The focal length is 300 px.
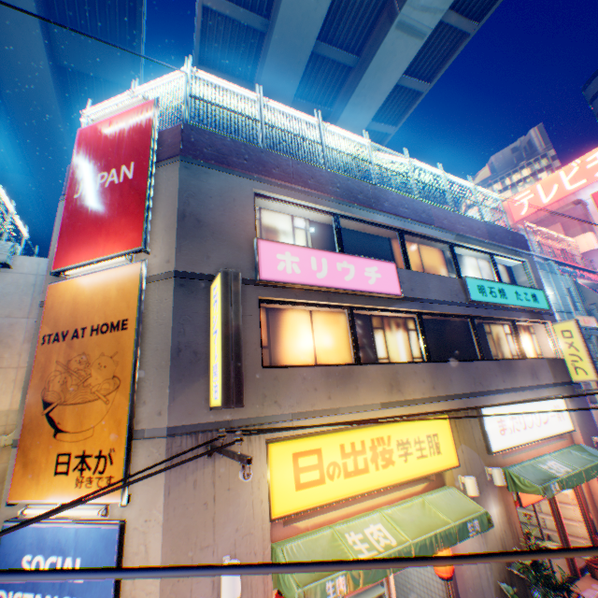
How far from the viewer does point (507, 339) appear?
12.4 m

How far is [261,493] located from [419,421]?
4.69m

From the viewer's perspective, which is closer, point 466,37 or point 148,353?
point 148,353

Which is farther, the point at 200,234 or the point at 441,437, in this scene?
the point at 441,437

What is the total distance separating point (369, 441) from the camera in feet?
23.5

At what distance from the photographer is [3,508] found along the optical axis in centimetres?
576

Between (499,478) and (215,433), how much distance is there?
8.22 metres

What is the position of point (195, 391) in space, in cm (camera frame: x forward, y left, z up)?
(562, 194, -175)

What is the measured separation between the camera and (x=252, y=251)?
7.21 m

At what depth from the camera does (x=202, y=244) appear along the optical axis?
6652 millimetres

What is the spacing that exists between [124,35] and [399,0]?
14.7 meters

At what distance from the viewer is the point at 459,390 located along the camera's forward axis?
9.05 metres

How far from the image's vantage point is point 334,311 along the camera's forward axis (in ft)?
28.2

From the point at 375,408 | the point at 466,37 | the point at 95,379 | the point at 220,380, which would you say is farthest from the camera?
the point at 466,37

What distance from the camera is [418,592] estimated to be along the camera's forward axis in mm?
8094

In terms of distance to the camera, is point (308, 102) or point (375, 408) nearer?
point (375, 408)

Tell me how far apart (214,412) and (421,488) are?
5783 millimetres

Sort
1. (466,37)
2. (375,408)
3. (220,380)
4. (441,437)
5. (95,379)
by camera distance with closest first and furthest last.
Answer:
(220,380) → (95,379) → (375,408) → (441,437) → (466,37)

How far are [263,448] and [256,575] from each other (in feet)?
6.38

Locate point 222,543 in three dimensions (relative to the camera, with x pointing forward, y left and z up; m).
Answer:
(5.06, 1.29, -4.13)

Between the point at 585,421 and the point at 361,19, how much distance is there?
21586 mm

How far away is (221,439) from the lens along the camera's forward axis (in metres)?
4.66

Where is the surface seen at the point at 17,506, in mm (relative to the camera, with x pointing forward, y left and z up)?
(5680, 5351, -3949)
